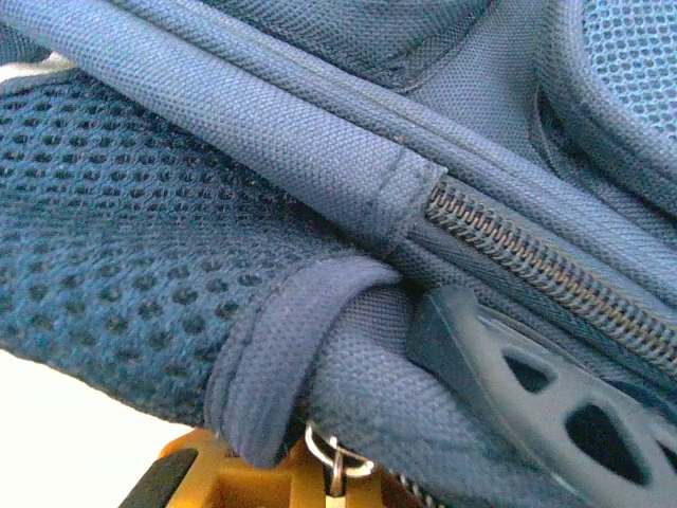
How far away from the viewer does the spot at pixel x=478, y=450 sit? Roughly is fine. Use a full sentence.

Looking through the camera, the spot at pixel x=478, y=450 is about 5cm away.

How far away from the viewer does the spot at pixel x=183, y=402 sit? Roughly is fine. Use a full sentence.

Looking through the camera, the spot at pixel x=183, y=402 is about 6cm away.

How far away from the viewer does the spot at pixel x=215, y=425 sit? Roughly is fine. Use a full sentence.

Looking through the camera, the spot at pixel x=215, y=425 is about 6cm away.

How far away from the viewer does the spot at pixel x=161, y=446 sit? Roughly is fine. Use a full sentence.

Looking through the camera, the spot at pixel x=161, y=446 is about 13cm away.

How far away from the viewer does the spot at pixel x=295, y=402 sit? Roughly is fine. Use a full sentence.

Looking through the camera, the spot at pixel x=295, y=402 is about 6cm away.

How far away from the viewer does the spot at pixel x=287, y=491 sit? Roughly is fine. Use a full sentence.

Looking through the camera, the spot at pixel x=287, y=491 is about 6cm away.

